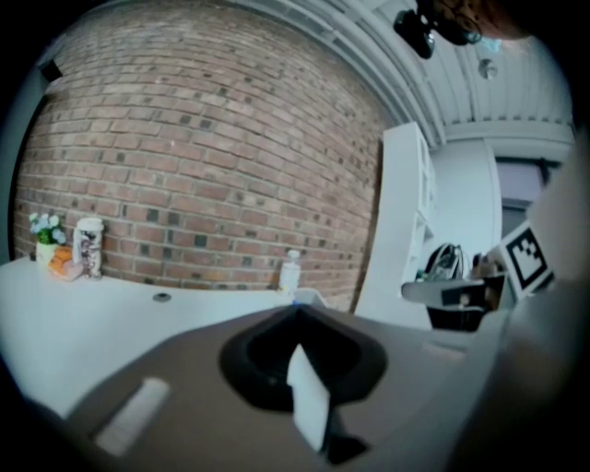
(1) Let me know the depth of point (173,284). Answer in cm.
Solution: From the look of it, point (173,284) is 37.9 centimetres from the camera.
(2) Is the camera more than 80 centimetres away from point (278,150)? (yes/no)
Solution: no
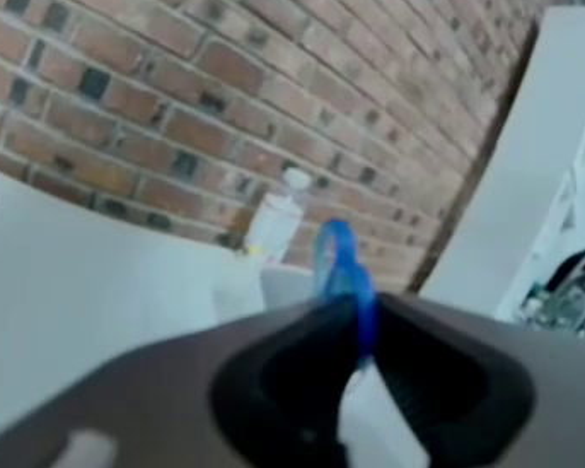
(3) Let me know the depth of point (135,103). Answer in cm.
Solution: From the look of it, point (135,103) is 33.4 centimetres from the camera.
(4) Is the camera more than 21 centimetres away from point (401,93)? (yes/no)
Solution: yes
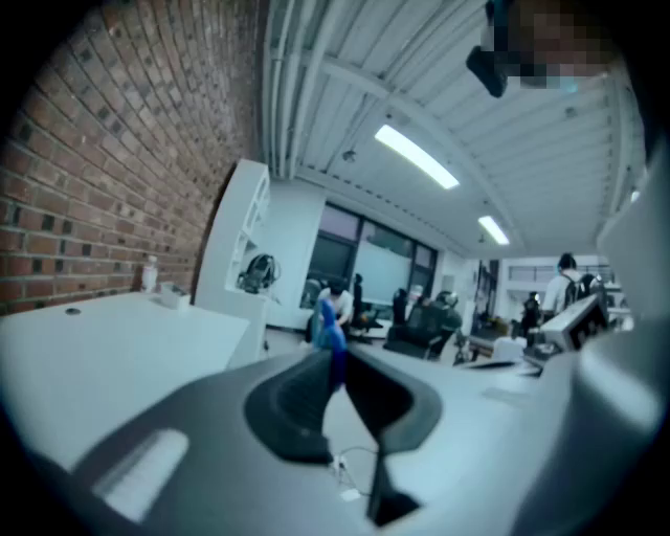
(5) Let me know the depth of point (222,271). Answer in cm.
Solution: From the look of it, point (222,271) is 110.1 centimetres from the camera.
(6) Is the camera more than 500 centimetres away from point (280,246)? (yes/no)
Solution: no
